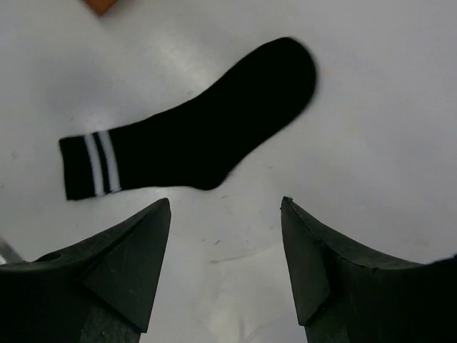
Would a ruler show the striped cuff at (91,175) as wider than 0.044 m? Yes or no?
Yes

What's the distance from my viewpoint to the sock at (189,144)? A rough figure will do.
The camera is 0.32 m from the sock at (189,144).

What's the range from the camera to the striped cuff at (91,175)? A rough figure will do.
Its depth is about 0.33 m.

